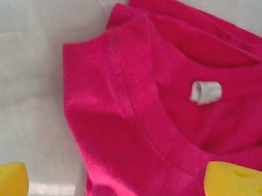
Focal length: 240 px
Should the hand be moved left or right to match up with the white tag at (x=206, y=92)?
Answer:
Right.
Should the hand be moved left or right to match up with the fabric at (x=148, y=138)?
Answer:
Right.
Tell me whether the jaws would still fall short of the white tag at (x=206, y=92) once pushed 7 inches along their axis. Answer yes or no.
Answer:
No.
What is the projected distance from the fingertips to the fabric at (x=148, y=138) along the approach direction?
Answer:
6.7 centimeters.
